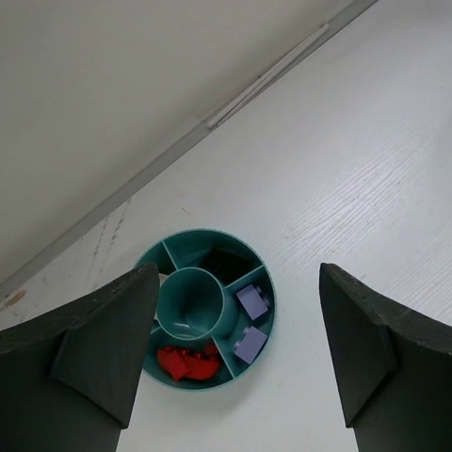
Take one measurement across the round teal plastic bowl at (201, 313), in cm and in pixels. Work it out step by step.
Physical span ~ 15.4 cm
Opposite edges: (203, 229), (213, 387)
Apparent span = sqrt((213 - 203)**2 + (387 - 229)**2) = 158 px
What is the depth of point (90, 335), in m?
0.089
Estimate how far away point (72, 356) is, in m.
0.080
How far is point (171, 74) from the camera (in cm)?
43.4
